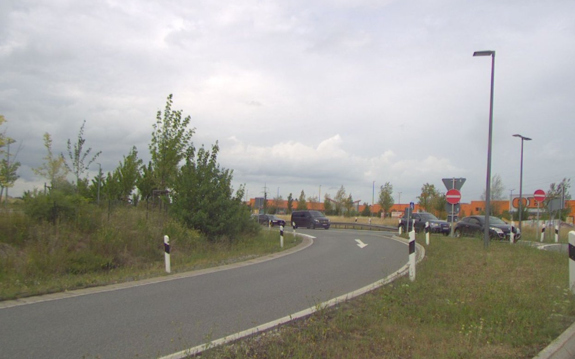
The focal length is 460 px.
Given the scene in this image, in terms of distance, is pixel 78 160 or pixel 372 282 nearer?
pixel 372 282

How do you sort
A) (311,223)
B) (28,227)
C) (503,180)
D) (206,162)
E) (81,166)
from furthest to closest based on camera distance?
(503,180)
(311,223)
(81,166)
(206,162)
(28,227)

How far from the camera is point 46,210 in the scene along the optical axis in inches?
636

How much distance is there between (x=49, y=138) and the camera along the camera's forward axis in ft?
80.6

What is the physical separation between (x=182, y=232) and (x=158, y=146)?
20.3ft

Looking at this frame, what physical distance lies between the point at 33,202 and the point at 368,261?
1145 centimetres

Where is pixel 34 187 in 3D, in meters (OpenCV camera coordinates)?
(-8.74, 0.27, 15.29)

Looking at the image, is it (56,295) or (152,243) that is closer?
(56,295)

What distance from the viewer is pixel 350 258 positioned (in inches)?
592

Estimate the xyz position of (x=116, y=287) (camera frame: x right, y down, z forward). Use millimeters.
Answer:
(-3713, 2247, 9584)

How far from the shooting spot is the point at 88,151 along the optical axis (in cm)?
3094

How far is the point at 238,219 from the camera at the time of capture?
961 inches

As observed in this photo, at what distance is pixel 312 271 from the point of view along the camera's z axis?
38.4 feet

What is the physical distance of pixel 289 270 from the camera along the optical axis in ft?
40.0

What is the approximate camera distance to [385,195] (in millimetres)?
73129

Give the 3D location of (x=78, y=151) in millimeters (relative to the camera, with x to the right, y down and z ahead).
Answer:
(-14454, -1910, 30966)

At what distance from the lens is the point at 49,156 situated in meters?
24.8

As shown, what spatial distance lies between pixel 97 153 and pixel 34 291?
80.3 feet

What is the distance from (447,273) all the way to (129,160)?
30.5 m

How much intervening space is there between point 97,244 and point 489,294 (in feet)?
40.4

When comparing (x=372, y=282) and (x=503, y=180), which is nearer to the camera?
(x=372, y=282)

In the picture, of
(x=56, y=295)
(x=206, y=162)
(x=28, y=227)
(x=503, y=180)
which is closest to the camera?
(x=56, y=295)

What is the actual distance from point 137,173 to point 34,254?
91.5 ft
